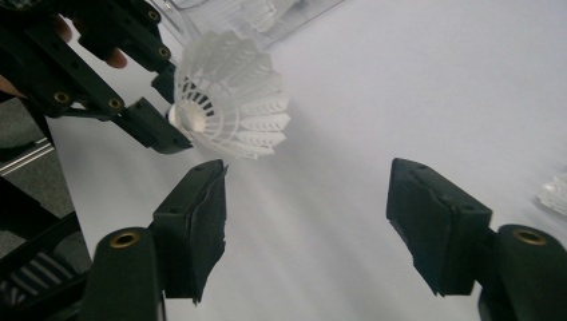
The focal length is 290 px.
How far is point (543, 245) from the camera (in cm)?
6.0
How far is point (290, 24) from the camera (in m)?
0.32
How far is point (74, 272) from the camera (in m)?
0.31
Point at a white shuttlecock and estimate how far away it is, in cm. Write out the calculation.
Pixel: (228, 111)
Edges: (176, 70), (289, 120)
Span in the image = √((289 - 176)² + (120 - 70)²) = 124 px
Physical span ≈ 6.6 cm
Distance from the camera = focal length × physical span / span in the image = 290 × 6.6 / 124 = 15.4 cm
